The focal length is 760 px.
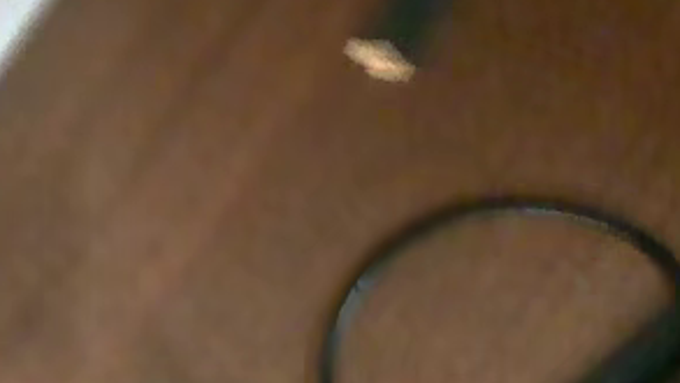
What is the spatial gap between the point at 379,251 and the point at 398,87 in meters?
0.072

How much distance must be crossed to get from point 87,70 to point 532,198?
22.1cm

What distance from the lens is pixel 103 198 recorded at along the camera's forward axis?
34.8 cm

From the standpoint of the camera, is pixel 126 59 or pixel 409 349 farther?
pixel 126 59

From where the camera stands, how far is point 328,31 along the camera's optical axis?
1.123 ft

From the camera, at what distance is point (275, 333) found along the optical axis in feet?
1.033

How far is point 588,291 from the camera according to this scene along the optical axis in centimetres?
29.1

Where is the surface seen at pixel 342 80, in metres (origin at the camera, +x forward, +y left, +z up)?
(0.335, -0.001, 0.050)

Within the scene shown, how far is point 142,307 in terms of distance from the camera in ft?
1.086

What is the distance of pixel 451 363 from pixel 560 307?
0.046 meters

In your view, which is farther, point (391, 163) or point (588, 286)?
point (391, 163)

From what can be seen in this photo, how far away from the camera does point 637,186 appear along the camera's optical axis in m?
0.296

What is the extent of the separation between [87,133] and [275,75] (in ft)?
0.320

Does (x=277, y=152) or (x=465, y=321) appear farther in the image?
(x=277, y=152)

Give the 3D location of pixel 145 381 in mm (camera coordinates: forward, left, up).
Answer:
(323, 84, -81)

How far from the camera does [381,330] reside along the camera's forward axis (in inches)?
12.01

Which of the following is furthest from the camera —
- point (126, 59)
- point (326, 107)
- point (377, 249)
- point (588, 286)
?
point (126, 59)

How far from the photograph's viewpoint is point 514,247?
0.301 metres

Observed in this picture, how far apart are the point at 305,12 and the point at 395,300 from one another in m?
0.139

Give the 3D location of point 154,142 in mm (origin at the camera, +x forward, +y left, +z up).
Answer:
(349, 87, 23)

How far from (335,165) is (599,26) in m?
0.124

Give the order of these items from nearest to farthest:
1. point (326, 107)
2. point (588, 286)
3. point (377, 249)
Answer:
point (588, 286)
point (377, 249)
point (326, 107)

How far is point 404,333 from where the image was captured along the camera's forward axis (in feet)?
0.994
